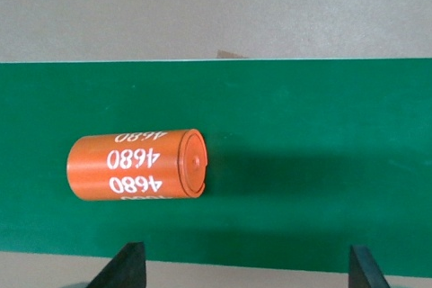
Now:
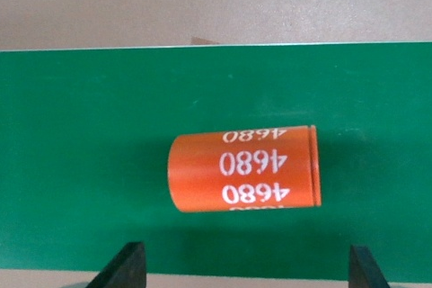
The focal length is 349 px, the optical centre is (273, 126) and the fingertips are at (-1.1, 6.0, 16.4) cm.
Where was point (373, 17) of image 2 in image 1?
[384, 34]
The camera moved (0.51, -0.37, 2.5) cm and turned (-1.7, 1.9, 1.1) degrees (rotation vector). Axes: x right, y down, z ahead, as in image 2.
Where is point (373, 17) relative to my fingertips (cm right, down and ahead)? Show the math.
In image 1: (384, 34)
Lens distortion: small
Without the rotation = (384, 34) rotated by (1.7, -1.9, -1.1) degrees = (370, 22)
Shift in y = 22 − 17 = 5 px, too small to triangulate
Depth ≈ 26.8 cm
Right of the camera = (x − centre x) × depth / focal length = (373 − 273) × 26.8 / 349 = 7.7 cm
Down from the camera = (y − centre y) × depth / focal length = (17 − 126) × 26.8 / 349 = -8.4 cm
Offset = (right, down, depth) − fingertips = (7.7, -8.4, 26.8) − (-1.1, 6.0, 16.4) = (8.8, -14.4, 10.4) cm
Would closing now pinch that exact spot? no
